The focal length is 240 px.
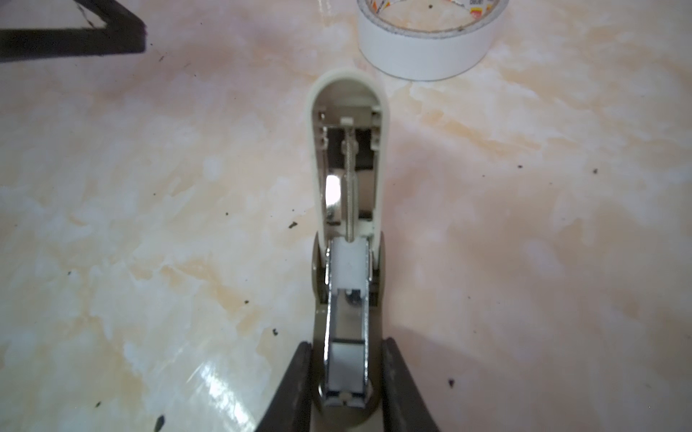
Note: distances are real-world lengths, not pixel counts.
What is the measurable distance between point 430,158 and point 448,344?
84 mm

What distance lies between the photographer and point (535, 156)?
0.409 feet

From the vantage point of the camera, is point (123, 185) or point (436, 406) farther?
point (123, 185)

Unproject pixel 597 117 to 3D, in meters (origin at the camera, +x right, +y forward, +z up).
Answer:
(0.136, 0.129, 0.050)

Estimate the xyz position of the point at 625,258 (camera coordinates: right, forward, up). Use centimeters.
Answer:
(12.0, 10.3, -1.7)

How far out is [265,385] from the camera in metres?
0.099

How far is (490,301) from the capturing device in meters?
0.102

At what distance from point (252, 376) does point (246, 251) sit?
5.2cm

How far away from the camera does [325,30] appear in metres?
0.180

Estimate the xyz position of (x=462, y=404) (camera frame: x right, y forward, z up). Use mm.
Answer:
(44, 90, -66)

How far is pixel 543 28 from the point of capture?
15.7 centimetres

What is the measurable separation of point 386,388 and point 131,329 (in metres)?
0.119

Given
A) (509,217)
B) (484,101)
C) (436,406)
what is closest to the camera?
(436,406)

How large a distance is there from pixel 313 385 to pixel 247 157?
11.6 cm

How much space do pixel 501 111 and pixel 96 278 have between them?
0.767ft

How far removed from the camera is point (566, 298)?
100 millimetres

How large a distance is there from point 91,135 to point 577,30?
1.071 ft

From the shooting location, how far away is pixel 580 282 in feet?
0.332

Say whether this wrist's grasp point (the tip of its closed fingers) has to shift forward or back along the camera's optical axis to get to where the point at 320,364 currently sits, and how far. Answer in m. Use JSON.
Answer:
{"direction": "back", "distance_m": 0.017}

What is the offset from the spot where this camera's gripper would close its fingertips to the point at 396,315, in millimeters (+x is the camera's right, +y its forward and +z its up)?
(24, 10, 11)

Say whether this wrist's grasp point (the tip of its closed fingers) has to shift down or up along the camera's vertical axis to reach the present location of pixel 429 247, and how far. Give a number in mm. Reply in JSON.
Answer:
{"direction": "up", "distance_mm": 37}

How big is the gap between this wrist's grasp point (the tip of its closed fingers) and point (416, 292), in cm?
4.0

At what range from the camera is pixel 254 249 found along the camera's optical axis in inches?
4.79

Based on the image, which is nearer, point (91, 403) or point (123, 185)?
point (91, 403)

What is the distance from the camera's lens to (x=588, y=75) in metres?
0.140

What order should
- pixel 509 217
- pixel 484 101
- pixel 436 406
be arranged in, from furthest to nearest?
1. pixel 484 101
2. pixel 509 217
3. pixel 436 406
